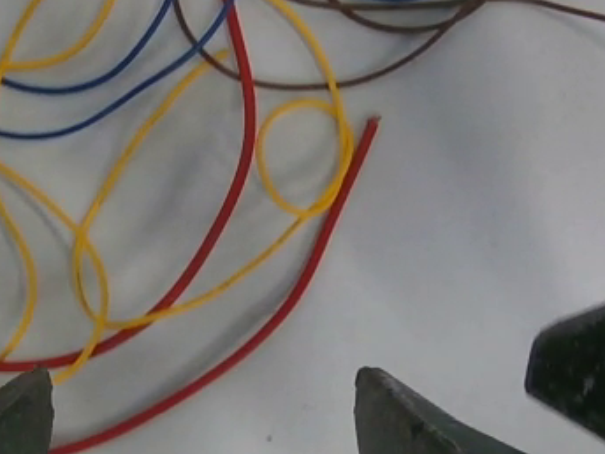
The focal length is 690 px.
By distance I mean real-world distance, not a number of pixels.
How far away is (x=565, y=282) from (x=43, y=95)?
0.17 metres

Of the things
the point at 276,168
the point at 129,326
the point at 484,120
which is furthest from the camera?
the point at 484,120

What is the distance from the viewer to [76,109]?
189 millimetres

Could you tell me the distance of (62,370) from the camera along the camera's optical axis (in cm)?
18.4

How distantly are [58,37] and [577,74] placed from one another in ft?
0.52

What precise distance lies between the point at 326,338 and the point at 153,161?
2.90 inches

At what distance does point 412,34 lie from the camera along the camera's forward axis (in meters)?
0.22

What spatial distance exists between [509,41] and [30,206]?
0.15m

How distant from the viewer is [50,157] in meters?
0.19

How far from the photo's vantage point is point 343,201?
8.26 inches

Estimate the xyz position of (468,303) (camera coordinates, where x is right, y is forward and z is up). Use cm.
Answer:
(5.1, 22.3, -2.5)

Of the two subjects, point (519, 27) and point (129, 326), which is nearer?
point (129, 326)

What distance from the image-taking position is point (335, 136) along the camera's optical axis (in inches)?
8.30

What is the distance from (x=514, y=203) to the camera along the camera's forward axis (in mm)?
228

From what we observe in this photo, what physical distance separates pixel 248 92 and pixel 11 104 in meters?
0.07

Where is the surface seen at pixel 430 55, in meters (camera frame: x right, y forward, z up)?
(0.037, 0.221, 0.051)

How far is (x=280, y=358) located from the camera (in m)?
0.20

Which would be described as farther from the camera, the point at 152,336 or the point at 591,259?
the point at 591,259

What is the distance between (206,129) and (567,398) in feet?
0.40

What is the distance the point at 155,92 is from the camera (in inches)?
7.69

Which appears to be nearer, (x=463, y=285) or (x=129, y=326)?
(x=129, y=326)

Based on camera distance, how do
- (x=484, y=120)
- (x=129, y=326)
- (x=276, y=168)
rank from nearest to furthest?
(x=129, y=326) → (x=276, y=168) → (x=484, y=120)

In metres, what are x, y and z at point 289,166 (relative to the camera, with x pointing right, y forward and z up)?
(-0.005, 0.207, 0.017)
